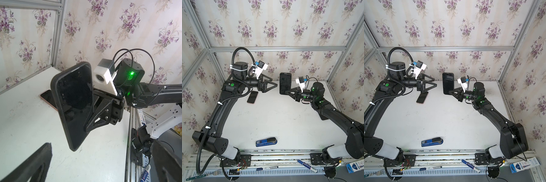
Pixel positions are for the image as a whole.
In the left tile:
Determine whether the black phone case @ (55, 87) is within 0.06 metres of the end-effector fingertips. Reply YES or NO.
NO
